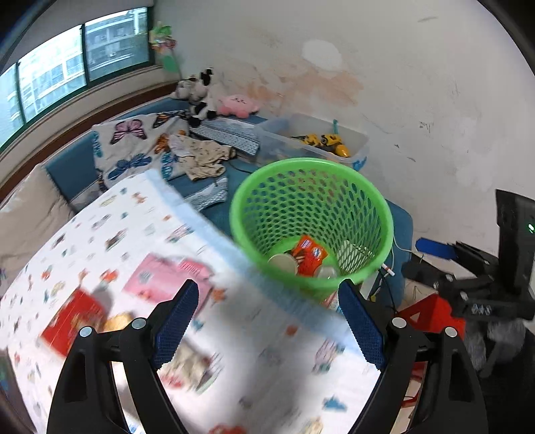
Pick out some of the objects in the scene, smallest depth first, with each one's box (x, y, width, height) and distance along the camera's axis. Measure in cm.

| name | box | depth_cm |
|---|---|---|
| pink package | [123, 253, 89, 63] | 23.5 |
| green plastic basket | [230, 158, 163, 142] | 45.0 |
| red snack bag | [292, 234, 36, 42] | 49.8 |
| yellow toy | [292, 134, 29, 13] | 72.9 |
| clear plastic storage box | [255, 114, 113, 57] | 73.6 |
| yellow toy | [334, 143, 16, 15] | 77.8 |
| yellow toy | [321, 134, 22, 12] | 79.0 |
| beige cloth | [169, 135, 66, 46] | 98.0 |
| pink plush toy | [217, 94, 42, 25] | 100.2 |
| black and white plush toy | [188, 68, 30, 60] | 103.0 |

